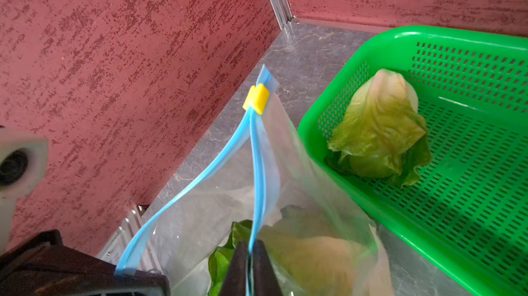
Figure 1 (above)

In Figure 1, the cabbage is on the right.
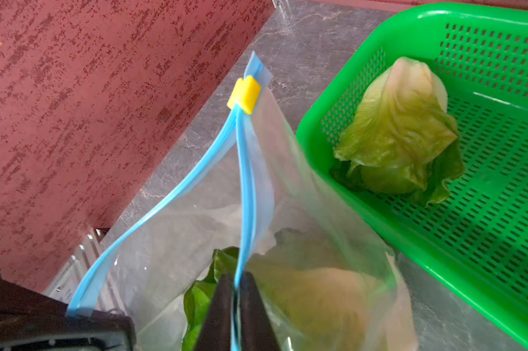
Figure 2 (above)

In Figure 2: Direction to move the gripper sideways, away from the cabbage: left.
